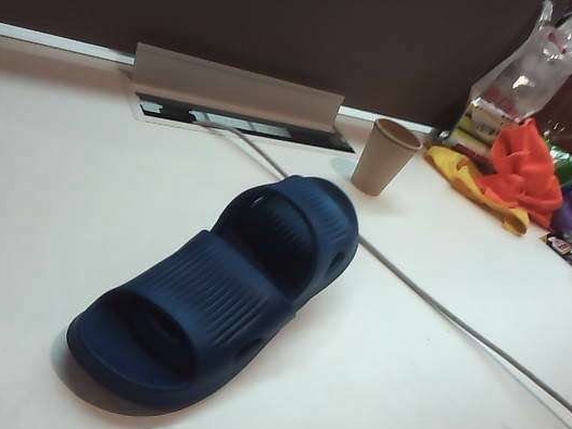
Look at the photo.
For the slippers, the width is 4.3 inches.
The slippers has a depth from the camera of 15.3 inches.
